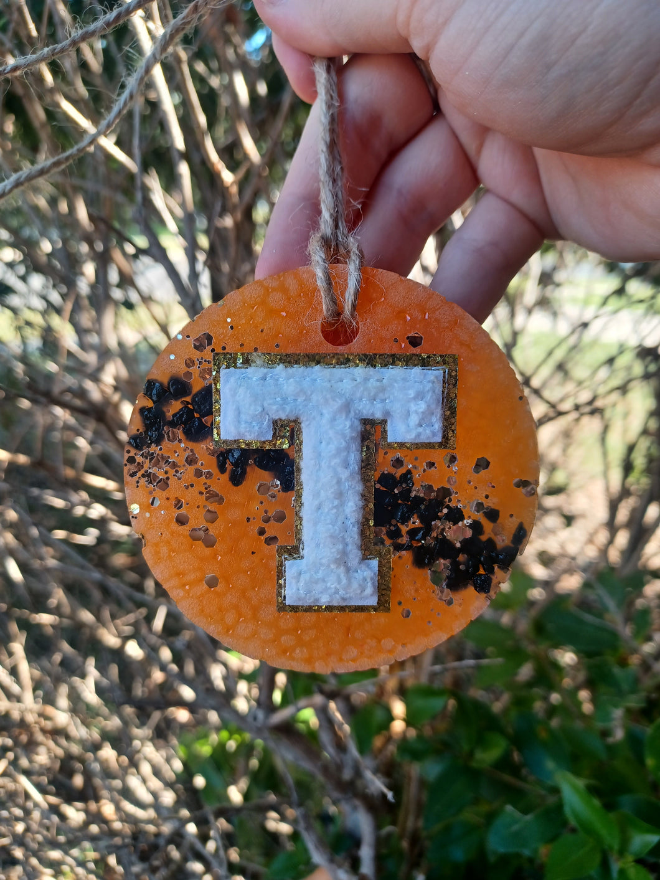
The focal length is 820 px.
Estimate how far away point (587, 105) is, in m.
0.153
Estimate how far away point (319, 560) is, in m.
0.161
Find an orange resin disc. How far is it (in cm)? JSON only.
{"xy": [396, 477], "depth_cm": 16.2}
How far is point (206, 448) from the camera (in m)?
0.162
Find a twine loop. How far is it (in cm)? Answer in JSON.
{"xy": [332, 206], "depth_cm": 15.4}
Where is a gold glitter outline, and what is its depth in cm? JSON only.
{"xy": [368, 454], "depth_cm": 16.1}
